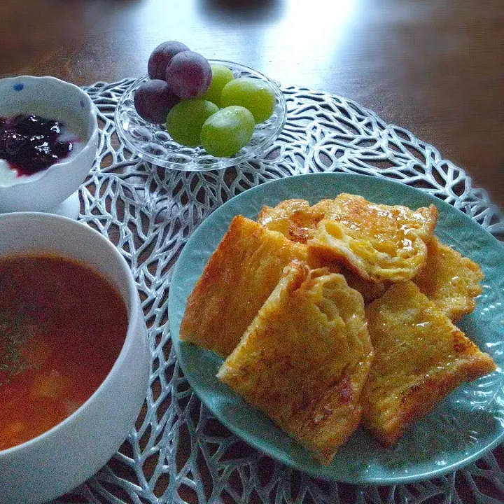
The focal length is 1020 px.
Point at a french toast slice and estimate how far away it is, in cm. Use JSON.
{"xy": [305, 358], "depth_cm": 46.6}
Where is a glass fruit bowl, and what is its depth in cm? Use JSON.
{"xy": [194, 157], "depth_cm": 59.1}
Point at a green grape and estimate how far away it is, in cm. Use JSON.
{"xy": [250, 96], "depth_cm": 58.4}
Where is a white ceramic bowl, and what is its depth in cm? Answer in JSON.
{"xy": [10, 105], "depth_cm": 56.3}
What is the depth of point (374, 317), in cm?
48.0
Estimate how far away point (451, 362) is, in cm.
46.4
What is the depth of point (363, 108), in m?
0.60
